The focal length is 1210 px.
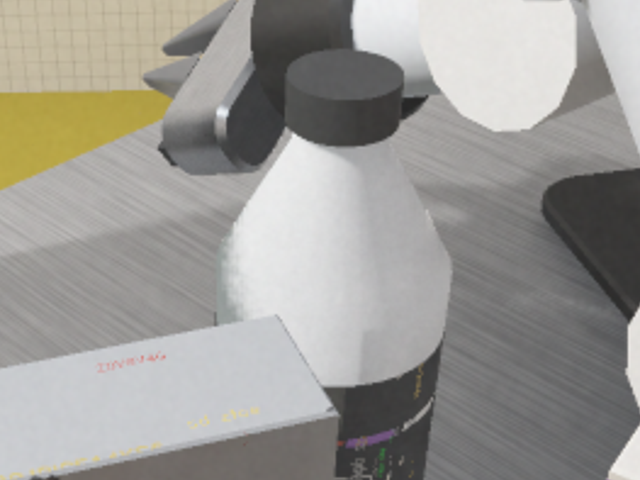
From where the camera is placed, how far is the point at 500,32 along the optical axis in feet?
1.303

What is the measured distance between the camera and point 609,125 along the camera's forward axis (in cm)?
71.4

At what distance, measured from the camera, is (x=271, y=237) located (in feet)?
1.073

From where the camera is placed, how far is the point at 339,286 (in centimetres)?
32.2

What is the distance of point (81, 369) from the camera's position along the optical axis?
25.0cm
